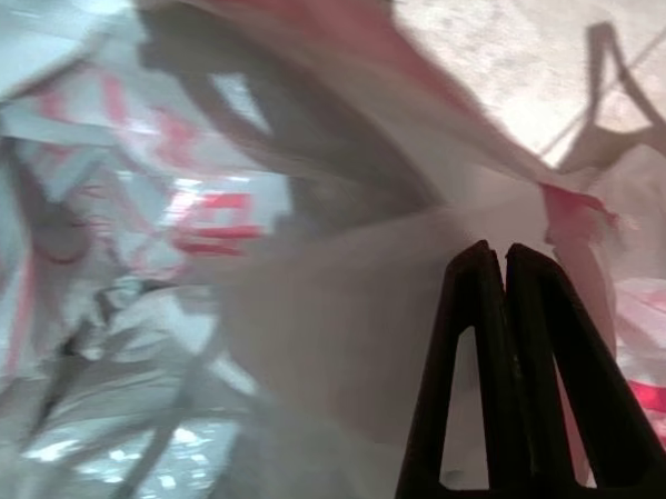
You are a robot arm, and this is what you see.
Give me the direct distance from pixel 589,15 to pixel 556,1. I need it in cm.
2.0
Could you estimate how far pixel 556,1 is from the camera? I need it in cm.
38.2
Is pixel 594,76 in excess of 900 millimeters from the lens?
no
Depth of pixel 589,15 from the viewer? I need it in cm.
38.2
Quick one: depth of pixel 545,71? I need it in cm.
38.9
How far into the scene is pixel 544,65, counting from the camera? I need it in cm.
38.9
